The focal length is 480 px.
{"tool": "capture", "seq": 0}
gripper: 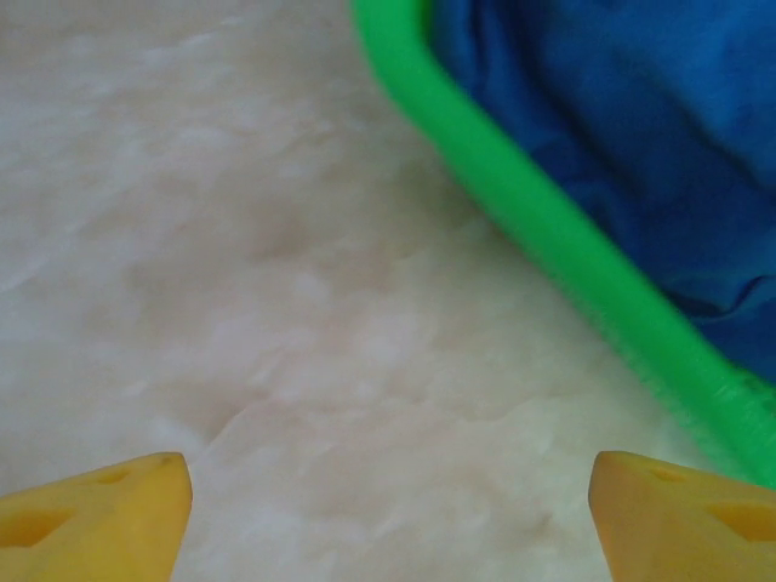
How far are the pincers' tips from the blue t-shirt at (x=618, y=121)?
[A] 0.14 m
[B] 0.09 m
A
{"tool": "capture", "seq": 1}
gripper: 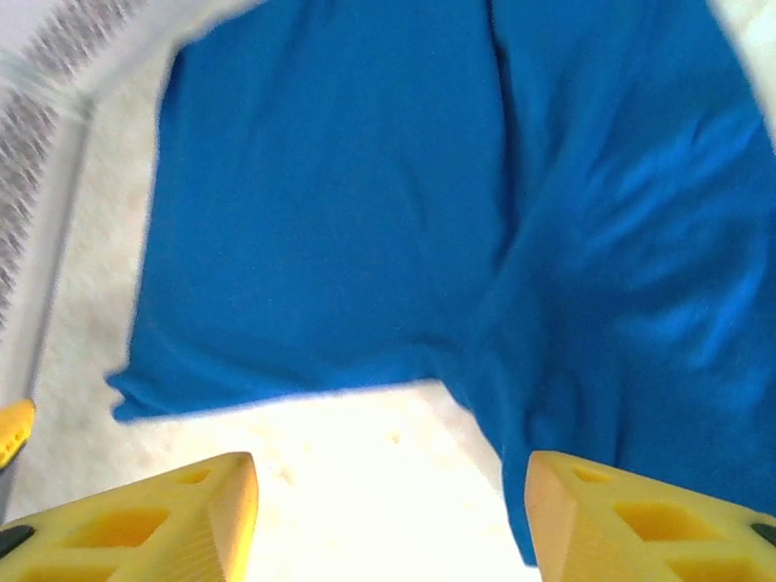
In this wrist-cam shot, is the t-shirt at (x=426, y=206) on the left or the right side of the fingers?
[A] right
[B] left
A
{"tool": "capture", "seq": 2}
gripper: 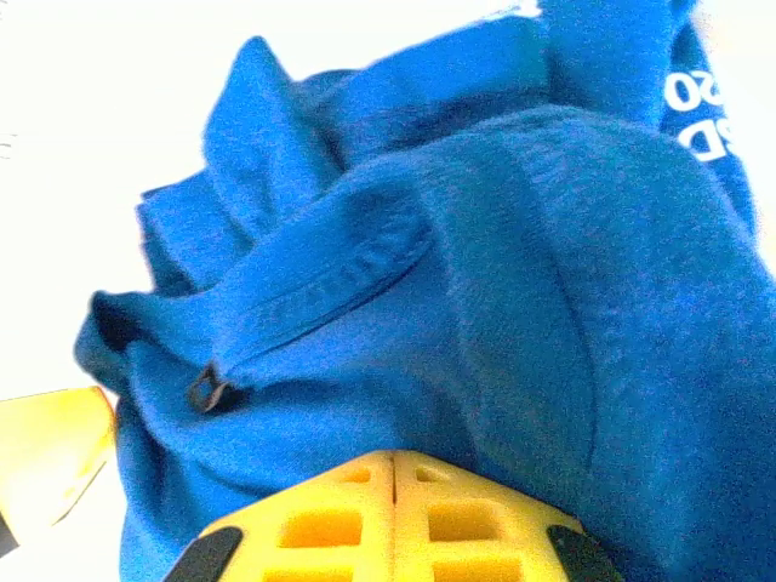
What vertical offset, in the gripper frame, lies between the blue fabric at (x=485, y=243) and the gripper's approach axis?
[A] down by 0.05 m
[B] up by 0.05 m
B
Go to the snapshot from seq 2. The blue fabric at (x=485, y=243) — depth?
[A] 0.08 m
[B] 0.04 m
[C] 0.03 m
A
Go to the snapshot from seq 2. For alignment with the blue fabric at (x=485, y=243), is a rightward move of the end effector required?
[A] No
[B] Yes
B
